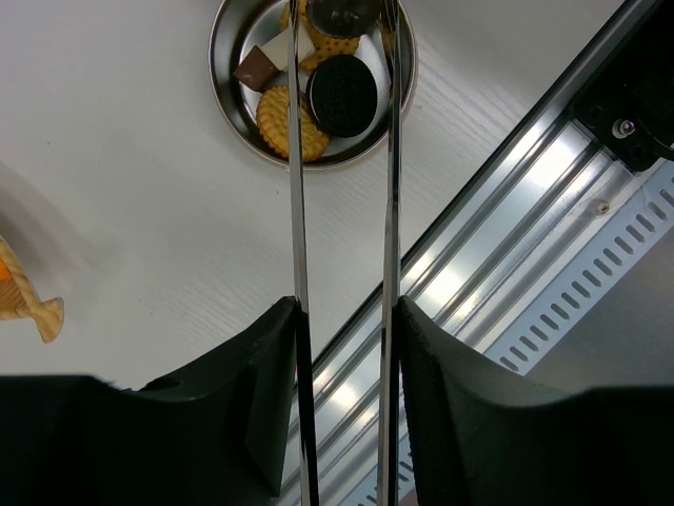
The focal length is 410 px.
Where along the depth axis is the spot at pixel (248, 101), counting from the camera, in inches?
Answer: About 9.4 inches from the camera.
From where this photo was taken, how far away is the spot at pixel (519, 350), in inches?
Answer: Looks like 12.5 inches.
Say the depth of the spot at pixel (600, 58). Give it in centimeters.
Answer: Somewhere near 26.5 centimeters.
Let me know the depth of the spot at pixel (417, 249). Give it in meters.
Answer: It's roughly 0.299 meters from the lens.
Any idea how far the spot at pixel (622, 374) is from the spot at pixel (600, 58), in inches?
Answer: approx 9.3 inches
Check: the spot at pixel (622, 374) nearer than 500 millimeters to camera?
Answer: yep
